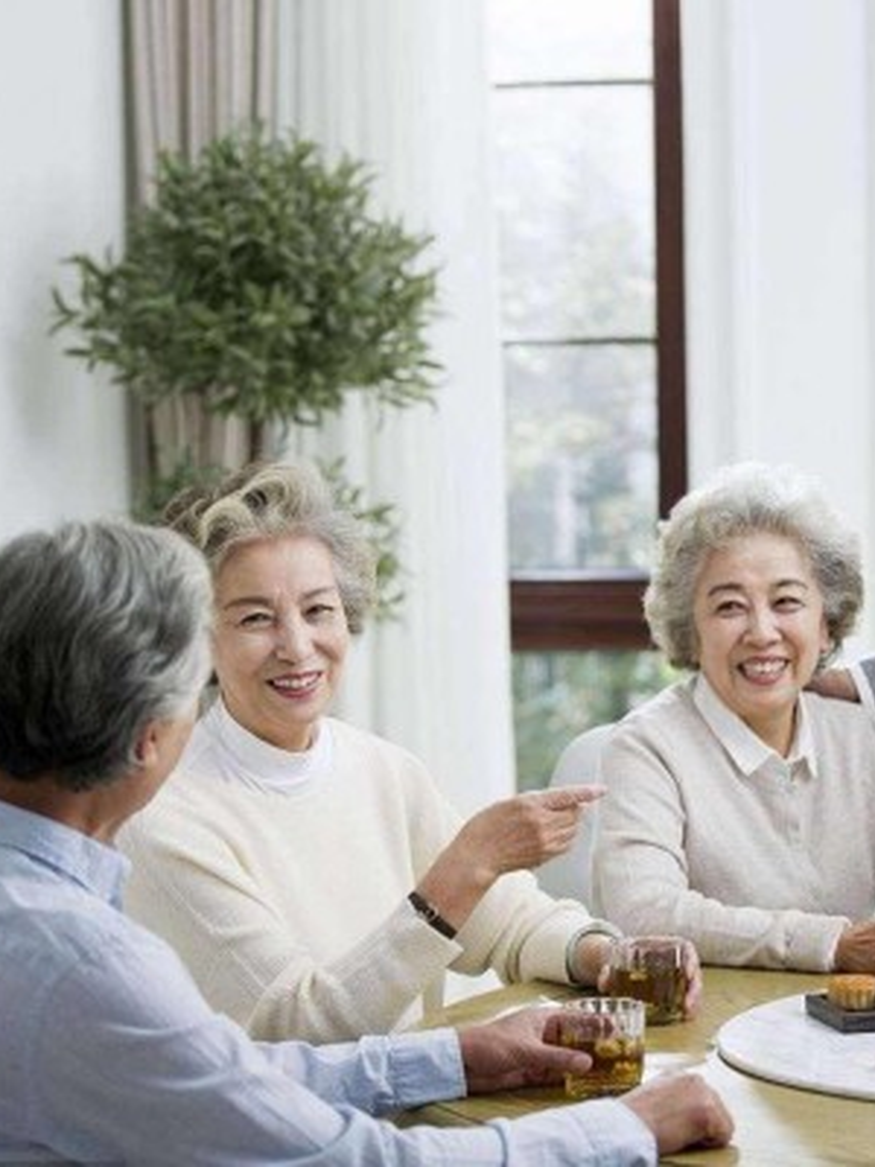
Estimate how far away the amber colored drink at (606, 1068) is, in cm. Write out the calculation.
Edge pixels: (569, 1075), (644, 1075)
Real size ≈ 6.6 cm
Apparent size = 644 - 569 = 75 px
Focal length ≈ 2560 px
Depth = focal length × real size / apparent size = 2560 × 6.6 / 75 = 225.3 cm
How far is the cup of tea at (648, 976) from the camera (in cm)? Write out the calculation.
Edge pixels: (603, 984), (693, 984)
Real size ≈ 9.1 cm
Apparent size = 693 - 603 = 90 px
Depth = focal length × real size / apparent size = 2560 × 9.1 / 90 = 258.8 cm
